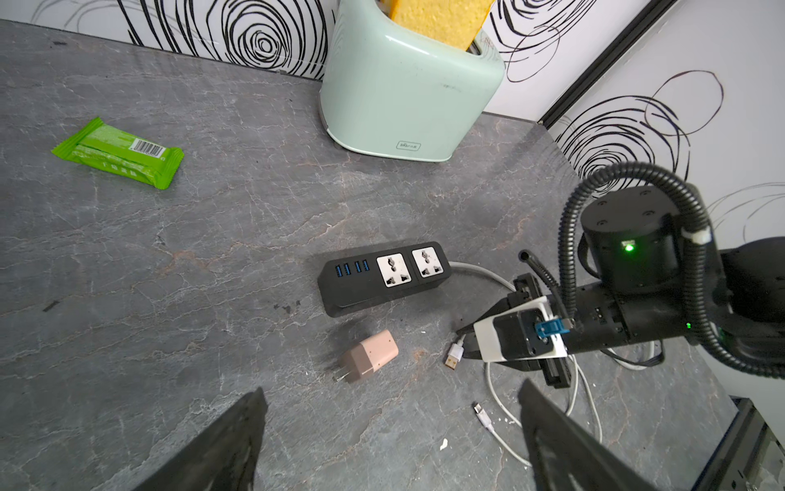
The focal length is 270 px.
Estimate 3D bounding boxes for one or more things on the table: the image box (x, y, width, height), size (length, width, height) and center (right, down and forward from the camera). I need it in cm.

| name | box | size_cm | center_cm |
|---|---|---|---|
| green snack package | [52, 117, 132, 72] | [9.1, 4.4, 1.8] | [-26.4, -8.3, 26.9] |

